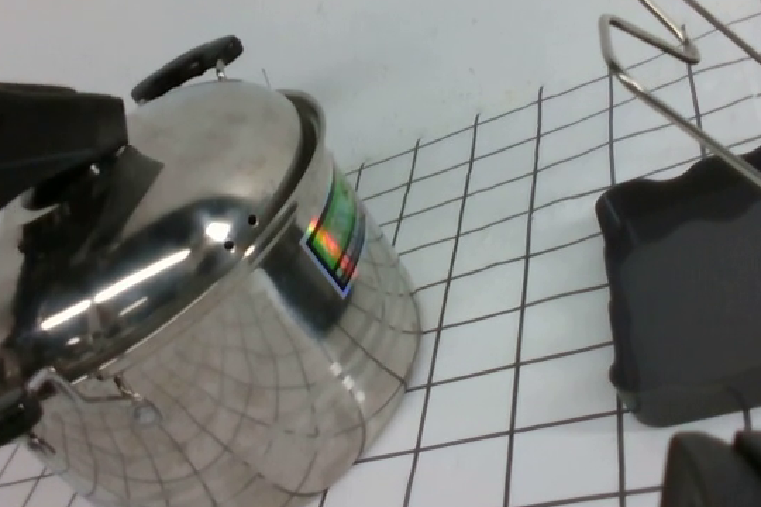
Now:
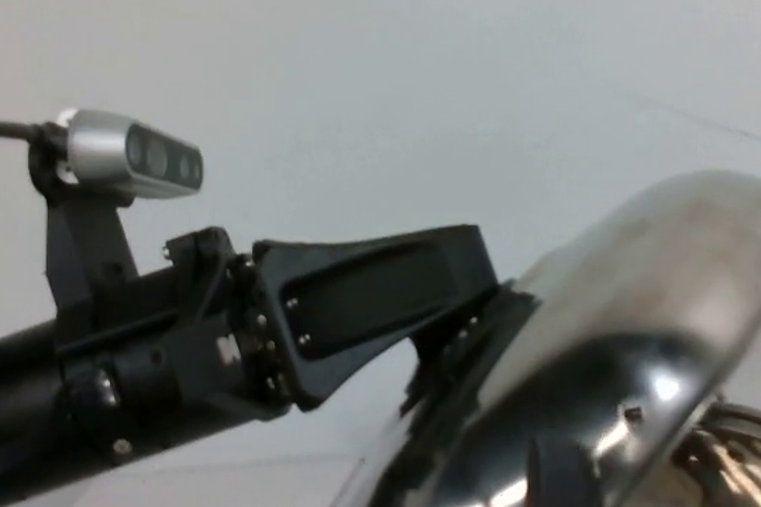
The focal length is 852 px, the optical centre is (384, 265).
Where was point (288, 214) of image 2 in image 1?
out of view
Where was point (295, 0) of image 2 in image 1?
out of view
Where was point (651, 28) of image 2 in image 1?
out of view
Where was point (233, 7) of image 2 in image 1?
out of view
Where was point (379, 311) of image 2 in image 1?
moved
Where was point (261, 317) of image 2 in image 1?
moved
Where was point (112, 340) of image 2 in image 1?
moved
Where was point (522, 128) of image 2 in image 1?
out of view
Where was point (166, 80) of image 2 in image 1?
out of view
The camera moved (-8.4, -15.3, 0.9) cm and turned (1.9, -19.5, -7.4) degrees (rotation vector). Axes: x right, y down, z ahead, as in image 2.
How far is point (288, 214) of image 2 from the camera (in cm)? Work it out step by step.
Same point in image 1: out of view, so can't triangulate
Depth ~ 73.4 cm
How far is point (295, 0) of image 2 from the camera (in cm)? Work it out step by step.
Same point in image 1: out of view, so can't triangulate
Depth ~ 59.6 cm
